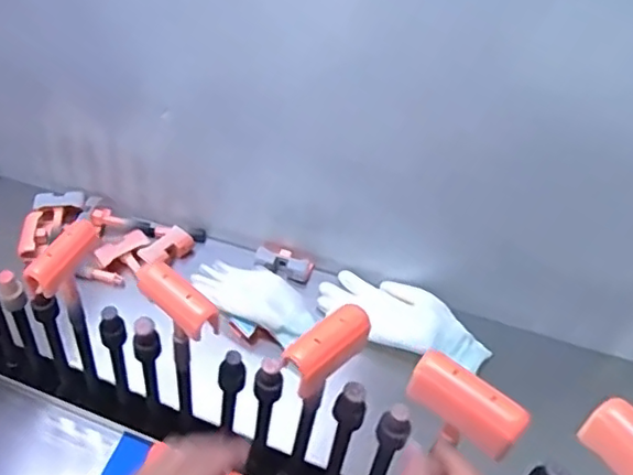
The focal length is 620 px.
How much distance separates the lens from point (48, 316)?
0.601 metres

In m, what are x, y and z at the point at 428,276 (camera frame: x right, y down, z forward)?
(0.153, 0.052, 0.962)

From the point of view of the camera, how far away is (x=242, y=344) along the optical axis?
0.779 meters

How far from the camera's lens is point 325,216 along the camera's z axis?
962 millimetres

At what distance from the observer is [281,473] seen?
691 millimetres

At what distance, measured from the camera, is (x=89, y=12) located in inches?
48.90

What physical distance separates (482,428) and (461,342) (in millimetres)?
322

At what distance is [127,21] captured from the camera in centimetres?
131.7

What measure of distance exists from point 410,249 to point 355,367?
0.726ft

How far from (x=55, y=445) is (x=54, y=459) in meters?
0.024

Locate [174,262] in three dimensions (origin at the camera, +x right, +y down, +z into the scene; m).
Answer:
(-0.208, 0.036, 0.886)

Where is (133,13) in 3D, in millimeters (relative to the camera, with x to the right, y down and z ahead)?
(-411, -504, 1316)

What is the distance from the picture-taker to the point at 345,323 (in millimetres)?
504

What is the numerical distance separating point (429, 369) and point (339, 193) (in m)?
0.495

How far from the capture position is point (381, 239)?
3.168ft

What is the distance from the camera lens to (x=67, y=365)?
693 millimetres
